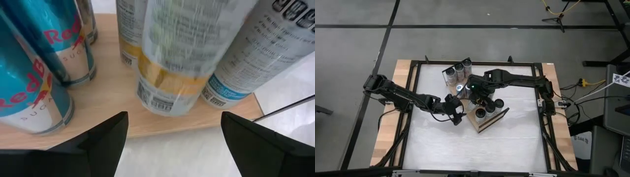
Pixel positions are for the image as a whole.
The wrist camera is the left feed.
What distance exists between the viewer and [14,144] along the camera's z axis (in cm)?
15.1

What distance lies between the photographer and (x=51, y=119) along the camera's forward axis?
138 millimetres

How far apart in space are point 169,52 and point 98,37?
0.171 m

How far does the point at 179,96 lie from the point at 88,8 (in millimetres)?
154

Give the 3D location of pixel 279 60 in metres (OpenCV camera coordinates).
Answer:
(0.090, -0.022, 0.118)

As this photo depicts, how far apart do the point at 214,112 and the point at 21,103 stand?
0.189 metres

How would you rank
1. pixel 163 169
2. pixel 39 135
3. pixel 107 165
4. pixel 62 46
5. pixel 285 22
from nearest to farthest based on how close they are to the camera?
1. pixel 107 165
2. pixel 285 22
3. pixel 62 46
4. pixel 39 135
5. pixel 163 169

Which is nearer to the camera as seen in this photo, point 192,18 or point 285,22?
point 192,18

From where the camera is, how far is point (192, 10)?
0.240 feet

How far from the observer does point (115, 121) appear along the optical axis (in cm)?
8.7

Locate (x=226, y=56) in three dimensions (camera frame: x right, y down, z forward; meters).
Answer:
(0.063, -0.032, 0.148)

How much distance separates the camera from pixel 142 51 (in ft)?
0.358

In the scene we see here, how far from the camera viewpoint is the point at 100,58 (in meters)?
0.210

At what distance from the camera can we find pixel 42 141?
15.6 centimetres

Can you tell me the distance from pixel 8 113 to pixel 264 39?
0.180 m

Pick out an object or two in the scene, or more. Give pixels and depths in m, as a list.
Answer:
- tilted can [169,69]: 0.101 m

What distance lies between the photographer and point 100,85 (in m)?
0.192

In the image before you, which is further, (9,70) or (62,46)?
(62,46)
